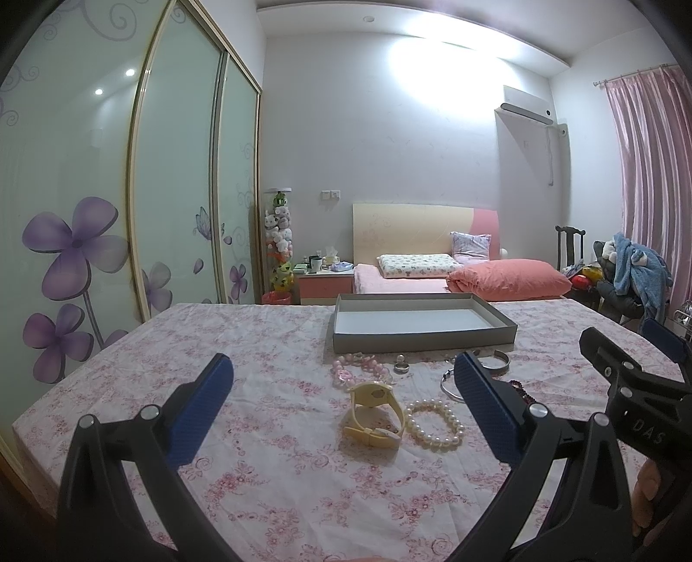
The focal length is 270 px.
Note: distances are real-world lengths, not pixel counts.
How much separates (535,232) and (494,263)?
159.9 cm

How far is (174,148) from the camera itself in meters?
0.996

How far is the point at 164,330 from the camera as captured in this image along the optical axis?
0.459m

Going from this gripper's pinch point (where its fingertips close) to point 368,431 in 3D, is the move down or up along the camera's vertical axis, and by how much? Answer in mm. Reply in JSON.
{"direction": "down", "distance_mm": 104}

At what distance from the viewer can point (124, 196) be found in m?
0.678

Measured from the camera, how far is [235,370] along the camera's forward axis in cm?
34.7

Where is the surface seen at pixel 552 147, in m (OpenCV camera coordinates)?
(2.488, -1.611, 2.136)

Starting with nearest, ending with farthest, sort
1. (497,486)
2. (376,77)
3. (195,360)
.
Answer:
(497,486) → (195,360) → (376,77)

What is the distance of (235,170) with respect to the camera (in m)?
1.763

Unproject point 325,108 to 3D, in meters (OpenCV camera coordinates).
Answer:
(-0.180, -1.627, 2.111)

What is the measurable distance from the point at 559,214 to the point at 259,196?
3.329 m

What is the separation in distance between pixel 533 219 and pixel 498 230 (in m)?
0.596

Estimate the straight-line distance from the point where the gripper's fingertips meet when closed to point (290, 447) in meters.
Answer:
0.163

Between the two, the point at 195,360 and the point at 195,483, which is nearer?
the point at 195,483

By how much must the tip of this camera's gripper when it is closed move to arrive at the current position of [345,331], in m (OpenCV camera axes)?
(0.001, 0.056, 0.354)

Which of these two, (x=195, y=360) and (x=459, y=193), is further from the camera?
(x=459, y=193)

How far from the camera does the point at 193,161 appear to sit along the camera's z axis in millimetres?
1208

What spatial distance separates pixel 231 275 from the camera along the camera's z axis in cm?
176.1

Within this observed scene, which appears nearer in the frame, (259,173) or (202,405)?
(202,405)

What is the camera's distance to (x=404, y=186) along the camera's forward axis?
2.292 metres

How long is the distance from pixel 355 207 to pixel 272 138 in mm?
1038

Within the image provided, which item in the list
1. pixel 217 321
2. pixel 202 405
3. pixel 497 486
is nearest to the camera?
pixel 202 405

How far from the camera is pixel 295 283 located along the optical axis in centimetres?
226.2

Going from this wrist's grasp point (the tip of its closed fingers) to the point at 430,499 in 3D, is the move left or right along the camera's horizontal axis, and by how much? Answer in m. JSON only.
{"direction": "right", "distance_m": 0.070}

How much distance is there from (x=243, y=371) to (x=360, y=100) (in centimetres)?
256.2

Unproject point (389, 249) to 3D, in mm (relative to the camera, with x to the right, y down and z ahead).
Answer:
(400, -294, 2349)

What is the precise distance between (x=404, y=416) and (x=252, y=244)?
2.230 meters
